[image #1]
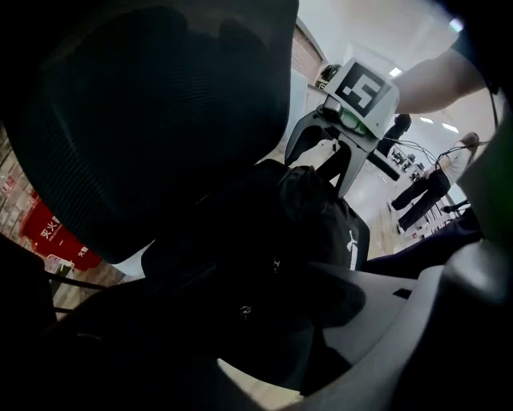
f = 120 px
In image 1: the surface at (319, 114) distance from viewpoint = 15.5 cm
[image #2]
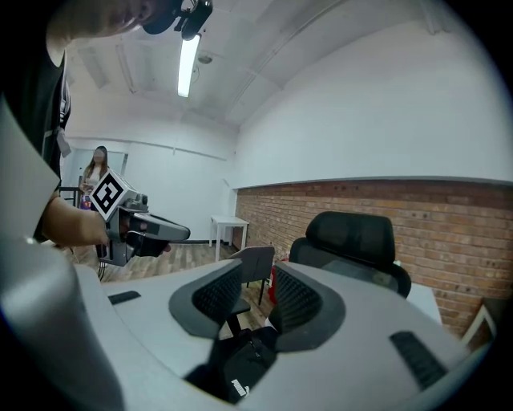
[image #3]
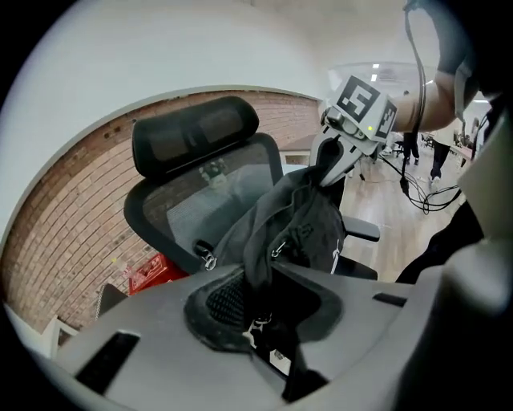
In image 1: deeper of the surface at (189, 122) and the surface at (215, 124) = the surface at (215, 124)
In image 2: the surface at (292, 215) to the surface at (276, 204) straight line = 33.0 cm
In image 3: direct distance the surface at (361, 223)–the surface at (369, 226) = 3.4 cm
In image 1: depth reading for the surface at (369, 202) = 137.1 cm
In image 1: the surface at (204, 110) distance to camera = 13.6 cm
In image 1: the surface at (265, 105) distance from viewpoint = 19.4 cm
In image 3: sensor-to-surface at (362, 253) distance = 93.9 cm
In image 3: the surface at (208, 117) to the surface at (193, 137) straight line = 7.3 cm
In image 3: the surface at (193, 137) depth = 25.8 cm
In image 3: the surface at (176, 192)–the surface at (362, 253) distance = 151.6 cm
